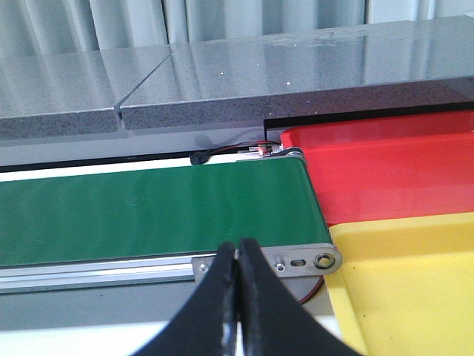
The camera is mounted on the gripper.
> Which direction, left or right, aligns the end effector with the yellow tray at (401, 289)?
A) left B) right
B
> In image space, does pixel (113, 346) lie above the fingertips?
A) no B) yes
A
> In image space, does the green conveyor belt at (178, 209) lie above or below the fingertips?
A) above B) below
A
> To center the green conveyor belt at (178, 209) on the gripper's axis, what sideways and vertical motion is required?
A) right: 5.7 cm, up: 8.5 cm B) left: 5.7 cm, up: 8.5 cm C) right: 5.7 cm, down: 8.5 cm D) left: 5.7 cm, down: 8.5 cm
D
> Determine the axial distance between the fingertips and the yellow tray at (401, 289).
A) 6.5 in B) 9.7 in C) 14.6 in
A
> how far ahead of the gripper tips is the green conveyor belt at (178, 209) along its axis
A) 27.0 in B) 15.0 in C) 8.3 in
C
